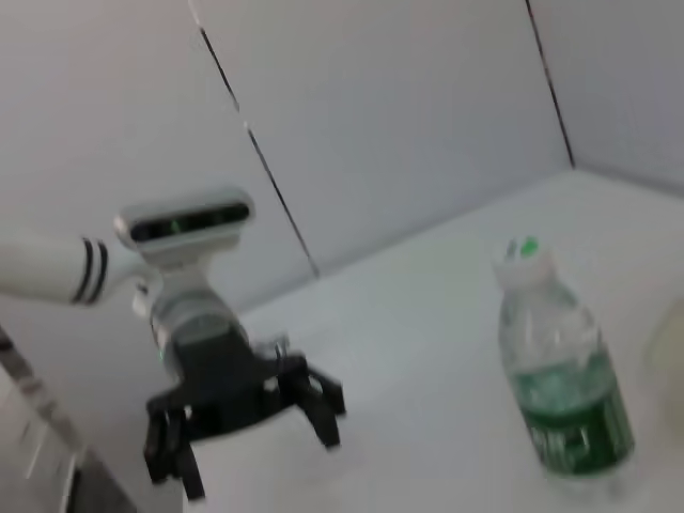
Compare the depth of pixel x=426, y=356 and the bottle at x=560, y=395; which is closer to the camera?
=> The bottle at x=560, y=395 sits closer.
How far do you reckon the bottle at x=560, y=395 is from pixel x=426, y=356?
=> 0.271 m or so.
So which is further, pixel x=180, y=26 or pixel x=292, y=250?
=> It's pixel x=292, y=250.
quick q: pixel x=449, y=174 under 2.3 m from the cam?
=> yep
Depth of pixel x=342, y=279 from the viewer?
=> Somewhere near 0.891 m.
